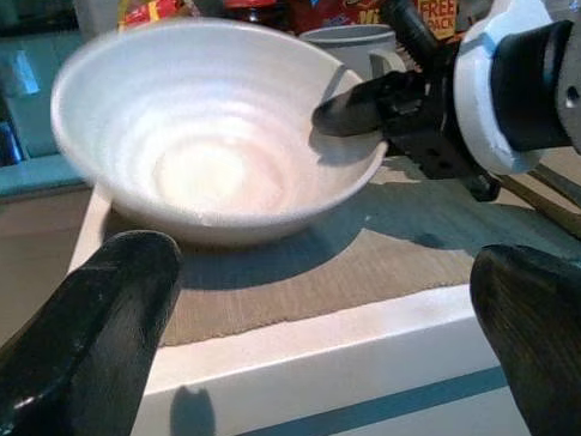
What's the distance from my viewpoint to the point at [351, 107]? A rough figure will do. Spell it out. Twenty-five centimetres.
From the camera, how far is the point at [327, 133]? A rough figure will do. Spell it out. Twenty-eight centimetres.
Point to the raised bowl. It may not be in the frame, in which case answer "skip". [209, 131]
